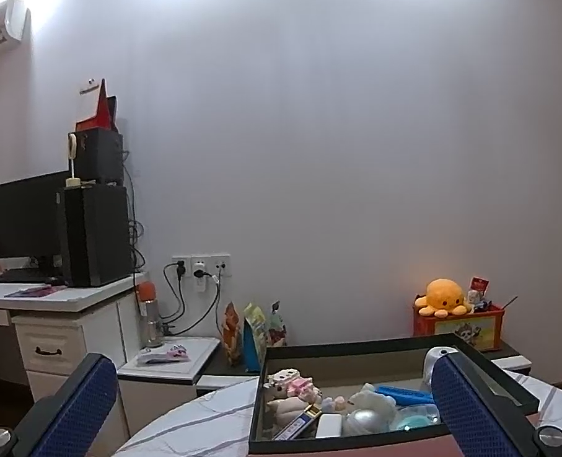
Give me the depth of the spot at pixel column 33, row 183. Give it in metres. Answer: Maybe 1.43 m.
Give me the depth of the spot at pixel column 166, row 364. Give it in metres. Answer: Maybe 1.26 m.
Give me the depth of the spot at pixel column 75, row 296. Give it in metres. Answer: Maybe 1.09 m.
